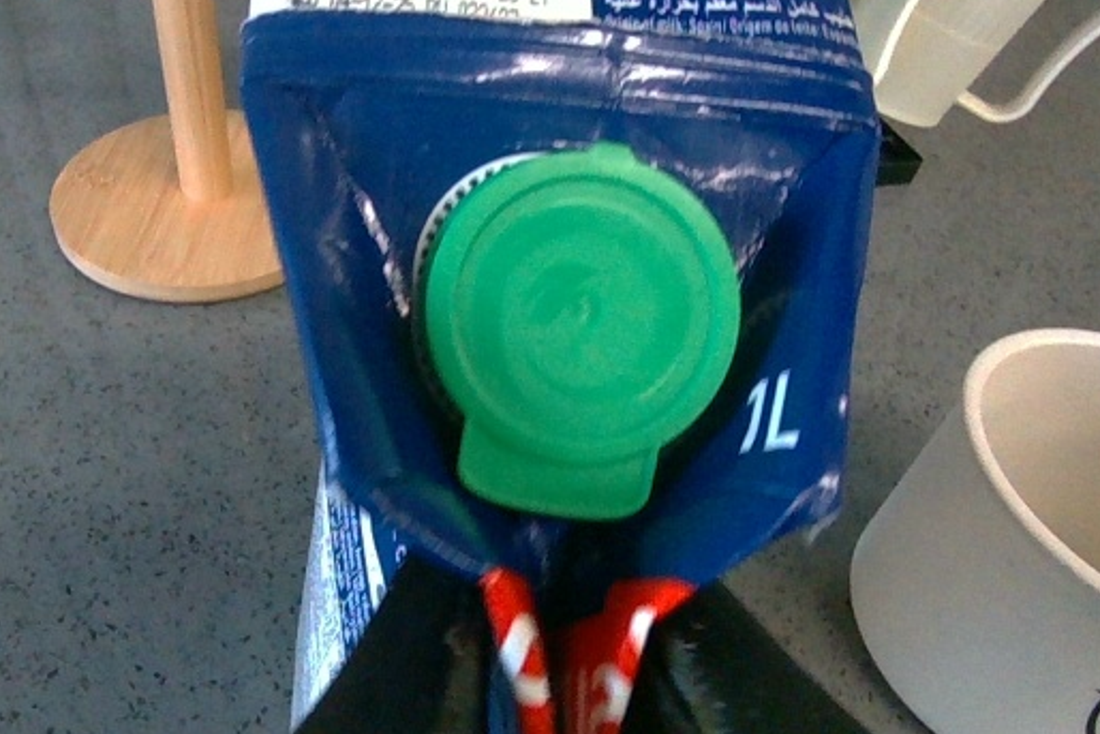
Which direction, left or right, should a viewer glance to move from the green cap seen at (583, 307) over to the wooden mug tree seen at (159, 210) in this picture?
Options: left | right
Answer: left
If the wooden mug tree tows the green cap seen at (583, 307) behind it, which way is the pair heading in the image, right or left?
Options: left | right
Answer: left
